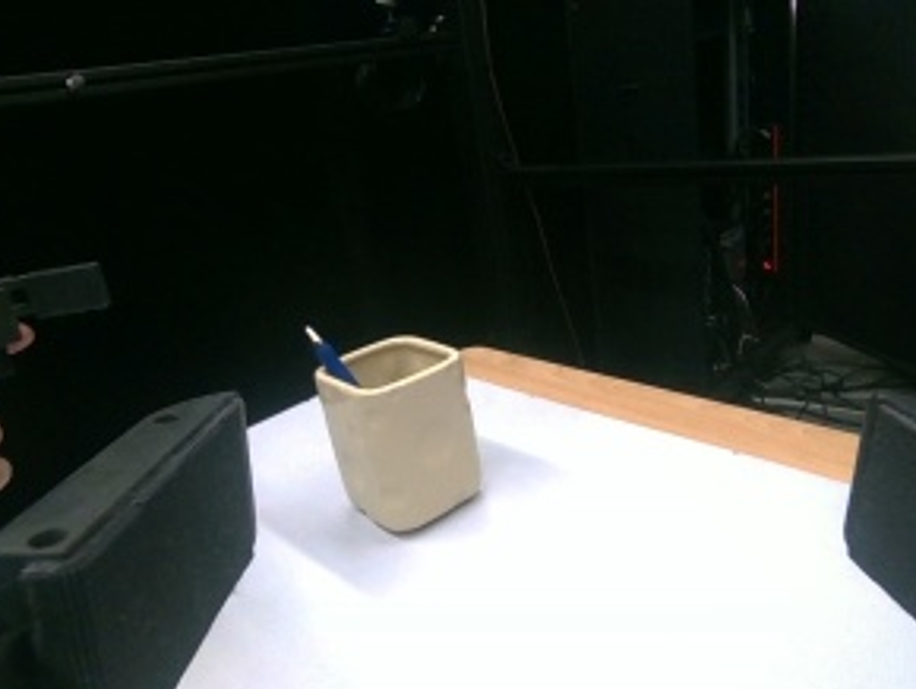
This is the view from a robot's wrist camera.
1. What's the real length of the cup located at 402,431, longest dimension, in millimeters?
130 millimeters.
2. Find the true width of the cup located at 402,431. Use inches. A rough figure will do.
4 inches or so.
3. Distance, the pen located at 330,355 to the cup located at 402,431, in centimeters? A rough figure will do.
8 centimeters or so.
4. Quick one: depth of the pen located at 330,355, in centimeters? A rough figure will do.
About 46 centimeters.
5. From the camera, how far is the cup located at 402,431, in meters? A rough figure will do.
I'd estimate 0.43 meters.
